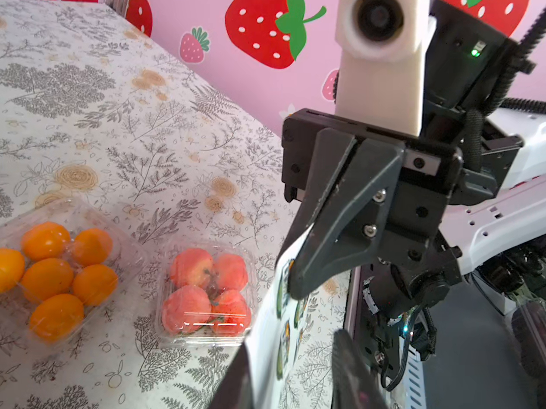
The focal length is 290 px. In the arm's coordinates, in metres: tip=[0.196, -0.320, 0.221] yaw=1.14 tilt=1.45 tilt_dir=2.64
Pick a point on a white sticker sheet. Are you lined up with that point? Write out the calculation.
White sticker sheet: pixel (268, 332)
Where the gripper would land, going straight down: (289, 350)
Offset right in the picture ≈ -0.013 m
Offset up in the picture ≈ -0.001 m
Picture right, in the arm's axes = (cos(yaw), sin(yaw)) = (cos(1.14), sin(1.14)) = (0.418, 0.909)
Picture up, in the arm's axes = (-sin(yaw), cos(yaw)) = (-0.909, 0.418)
Move = offset right * picture right + offset up * picture up = -0.013 * (0.418, 0.909) + (-0.001) * (-0.909, 0.418) = (-0.005, -0.012) m
New position = tip + move = (0.196, -0.320) + (-0.005, -0.012) = (0.191, -0.332) m
Distance to move = sqrt((-0.005)^2 + (-0.012)^2) = 0.013 m
Lined up (within 0.02 m)? 0.013 < 0.02, so yes
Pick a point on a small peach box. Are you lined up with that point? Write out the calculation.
Small peach box: pixel (206, 291)
Where the gripper would land, going straight down: (289, 350)
Offset right in the picture ≈ -0.007 m
Offset up in the picture ≈ 0.120 m
Picture right, in the arm's axes = (cos(yaw), sin(yaw)) = (cos(1.14), sin(1.14)) = (0.418, 0.909)
Picture up, in the arm's axes = (-sin(yaw), cos(yaw)) = (-0.909, 0.418)
Move = offset right * picture right + offset up * picture up = -0.007 * (0.418, 0.909) + 0.120 * (-0.909, 0.418) = (-0.112, 0.044) m
New position = tip + move = (0.196, -0.320) + (-0.112, 0.044) = (0.084, -0.276) m
Distance to move = sqrt((-0.112)^2 + 0.044^2) = 0.120 m
Lined up (within 0.02 m)? 0.120 >= 0.02, so no
